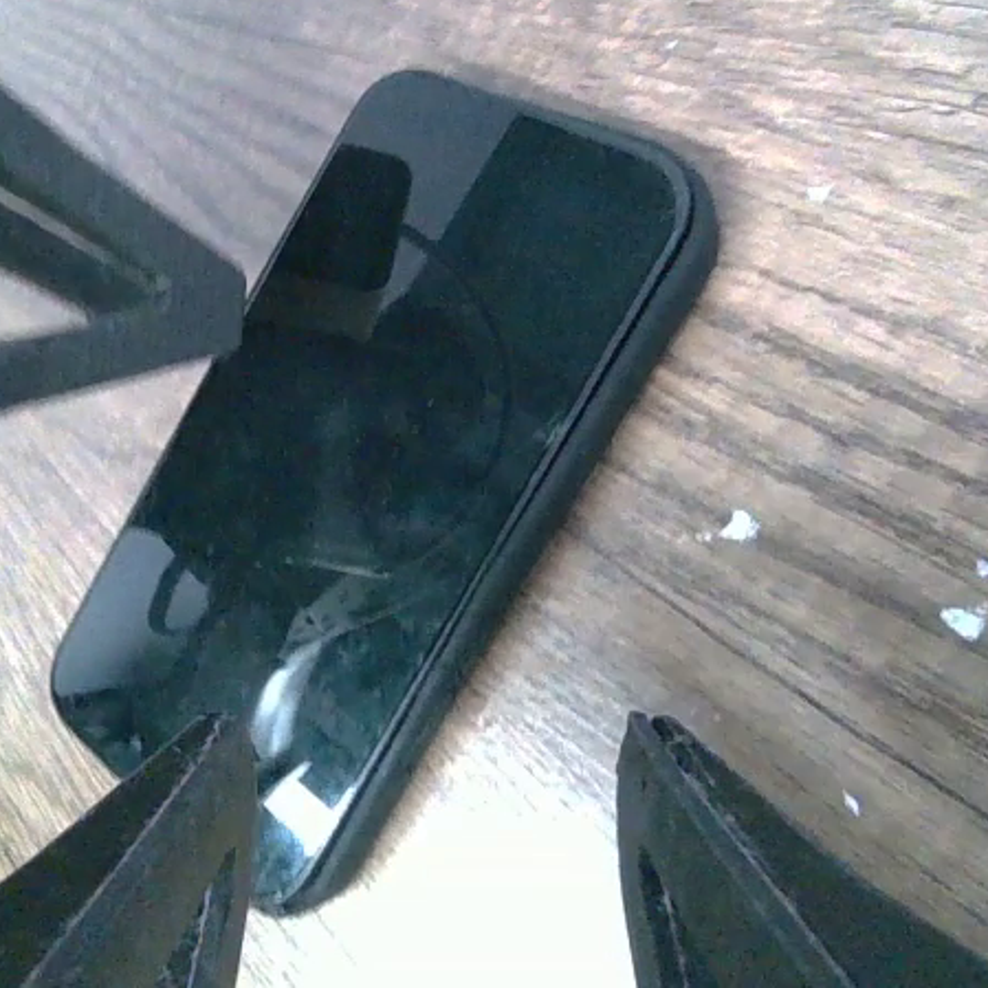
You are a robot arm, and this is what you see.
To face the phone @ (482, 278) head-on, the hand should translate 1 cm right and 4 cm up.
